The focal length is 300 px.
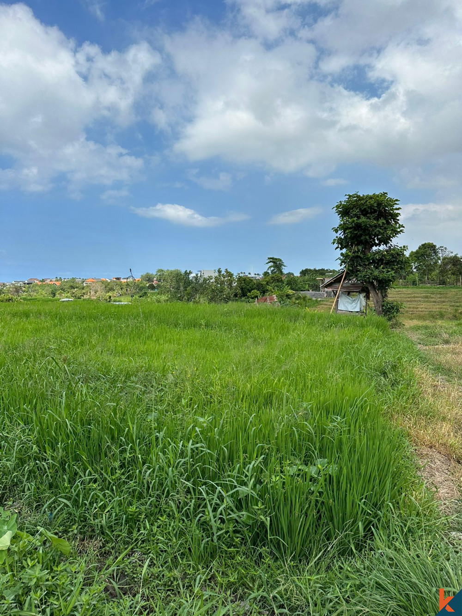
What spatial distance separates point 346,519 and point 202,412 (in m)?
1.15

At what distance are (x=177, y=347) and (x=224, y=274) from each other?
32249 mm

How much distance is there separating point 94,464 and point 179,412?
0.69 m

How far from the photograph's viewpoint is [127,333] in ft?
17.2

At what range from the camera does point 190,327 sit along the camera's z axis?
20.2 ft

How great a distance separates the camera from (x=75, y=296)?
26047 mm

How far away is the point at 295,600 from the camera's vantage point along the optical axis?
1.24 meters

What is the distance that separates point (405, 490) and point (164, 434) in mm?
1556

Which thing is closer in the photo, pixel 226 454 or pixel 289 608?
pixel 289 608

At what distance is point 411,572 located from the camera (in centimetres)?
120

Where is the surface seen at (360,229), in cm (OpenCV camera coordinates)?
(582, -354, 1355)

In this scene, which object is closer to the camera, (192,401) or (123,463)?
(123,463)

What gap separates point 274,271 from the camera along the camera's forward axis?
5956cm

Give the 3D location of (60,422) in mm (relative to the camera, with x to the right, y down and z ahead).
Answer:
(-1198, 806, 2115)

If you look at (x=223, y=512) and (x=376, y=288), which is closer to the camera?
(x=223, y=512)

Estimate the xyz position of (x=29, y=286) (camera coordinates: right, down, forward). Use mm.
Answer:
(-25932, -2799, 38750)

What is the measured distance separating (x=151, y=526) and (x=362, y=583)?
1004mm

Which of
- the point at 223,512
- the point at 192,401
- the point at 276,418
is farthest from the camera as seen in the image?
the point at 192,401

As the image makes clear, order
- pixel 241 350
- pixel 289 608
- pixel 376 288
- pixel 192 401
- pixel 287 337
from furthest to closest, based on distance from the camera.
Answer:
1. pixel 376 288
2. pixel 287 337
3. pixel 241 350
4. pixel 192 401
5. pixel 289 608

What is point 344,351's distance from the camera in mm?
4508

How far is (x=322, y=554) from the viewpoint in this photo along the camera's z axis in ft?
4.84

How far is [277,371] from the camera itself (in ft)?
10.6

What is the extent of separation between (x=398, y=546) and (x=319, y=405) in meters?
1.04
